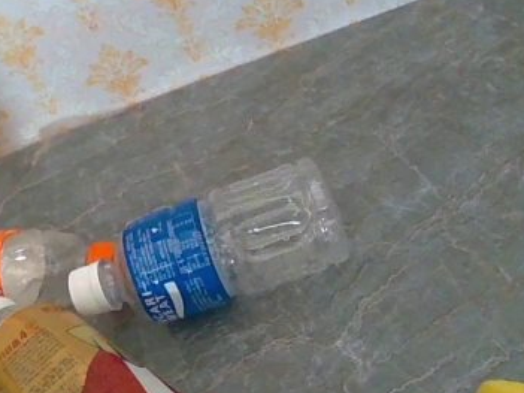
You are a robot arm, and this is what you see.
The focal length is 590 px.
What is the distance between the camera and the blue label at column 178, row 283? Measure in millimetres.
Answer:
317mm
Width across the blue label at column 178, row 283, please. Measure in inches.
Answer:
1.8in
